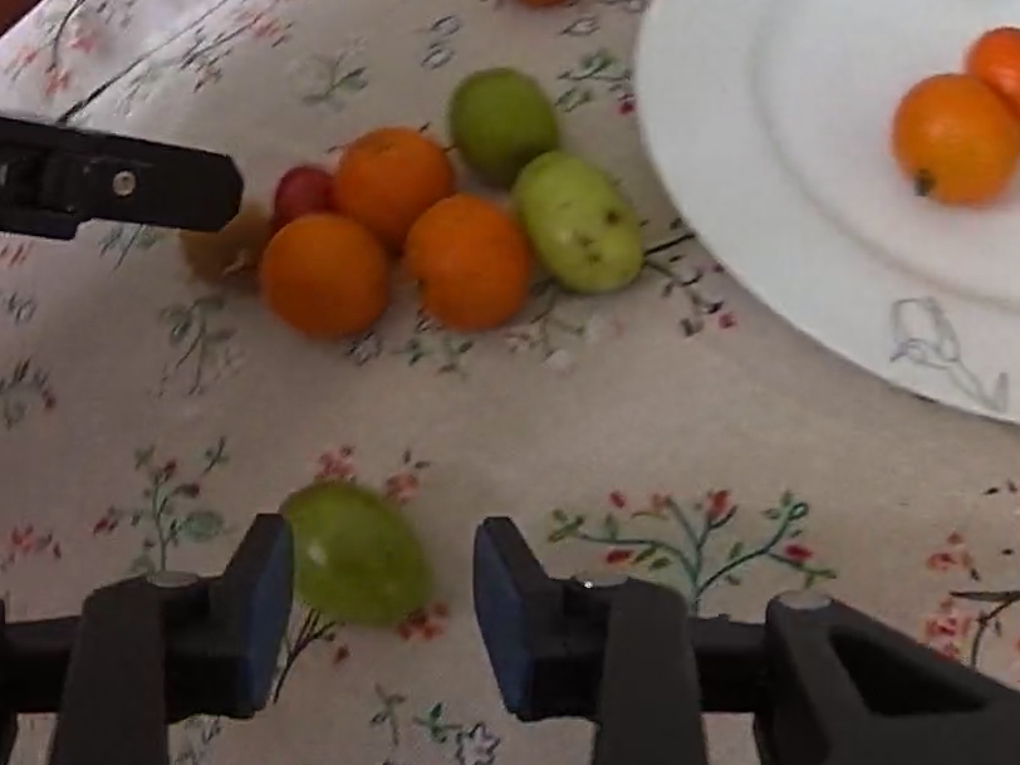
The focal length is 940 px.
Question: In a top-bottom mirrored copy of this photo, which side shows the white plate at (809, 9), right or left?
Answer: Right

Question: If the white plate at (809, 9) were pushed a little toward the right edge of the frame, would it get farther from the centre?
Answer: Yes

